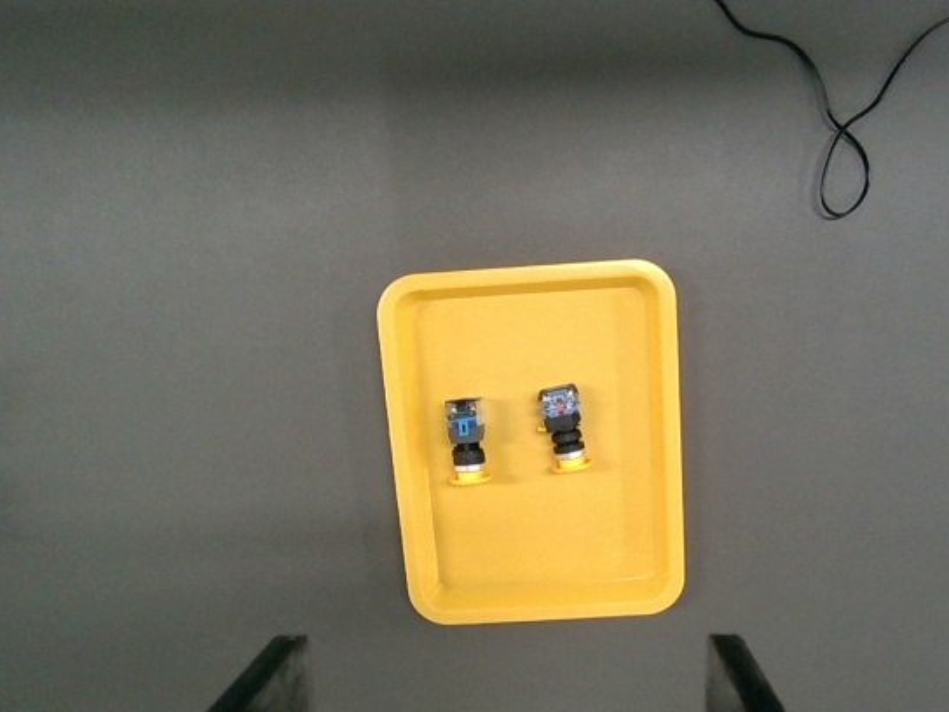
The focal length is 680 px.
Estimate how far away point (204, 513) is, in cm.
67.6
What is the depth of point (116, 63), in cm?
59.9
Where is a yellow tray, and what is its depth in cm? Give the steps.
Position in the image: (532, 541)
Edges: (524, 267), (546, 618)
Span in the image = sqrt((546 - 524)^2 + (618 - 267)^2) = 352 px
Physical span ≈ 33.4 cm
Depth = focal length * physical span / span in the image = 680 * 33.4 / 352 = 64.5 cm
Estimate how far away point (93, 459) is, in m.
0.670
